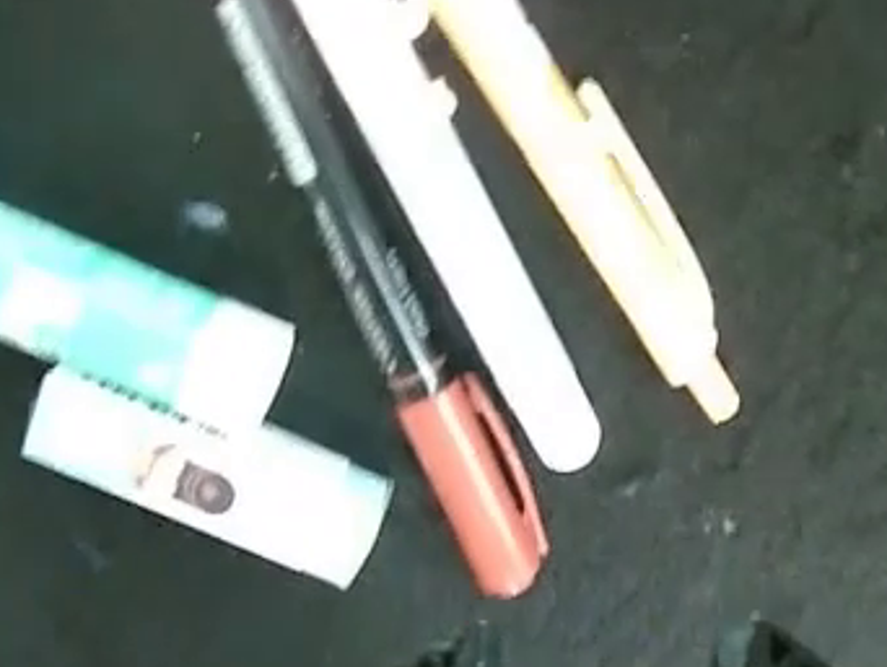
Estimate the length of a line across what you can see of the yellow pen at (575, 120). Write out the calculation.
Real span ≈ 1.7 cm
Edge pixels: (522, 155), (609, 98)
Span in the image = √((609 - 522)² + (155 - 98)²) = 104 px
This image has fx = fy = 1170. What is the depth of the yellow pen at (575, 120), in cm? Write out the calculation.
Distance from the camera = focal length · real span / span in the image = 1170 · 1.7 / 104 = 19.1 cm
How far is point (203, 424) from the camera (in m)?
0.200
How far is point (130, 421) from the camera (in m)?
0.199
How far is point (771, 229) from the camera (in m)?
0.206
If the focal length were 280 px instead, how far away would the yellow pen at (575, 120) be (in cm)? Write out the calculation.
Distance from the camera = focal length · real span / span in the image = 280 · 1.7 / 104 = 4.6 cm
